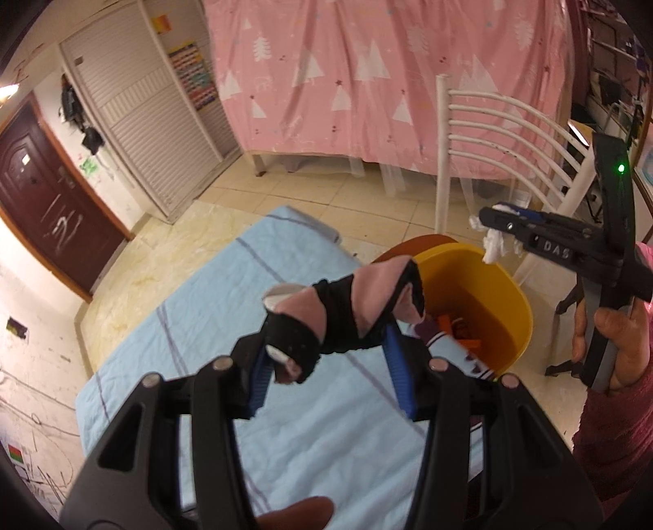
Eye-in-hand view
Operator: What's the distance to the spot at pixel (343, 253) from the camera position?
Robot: 11.4 in.
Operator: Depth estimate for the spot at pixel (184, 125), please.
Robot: 65.5 in.
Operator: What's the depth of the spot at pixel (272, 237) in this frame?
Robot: 13.0 in.
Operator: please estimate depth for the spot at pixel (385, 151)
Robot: 46.7 in.
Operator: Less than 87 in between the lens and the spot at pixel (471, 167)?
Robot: Yes.
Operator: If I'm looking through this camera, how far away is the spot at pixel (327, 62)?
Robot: 39.6 in.
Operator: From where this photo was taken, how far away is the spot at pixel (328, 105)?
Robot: 46.6 in.
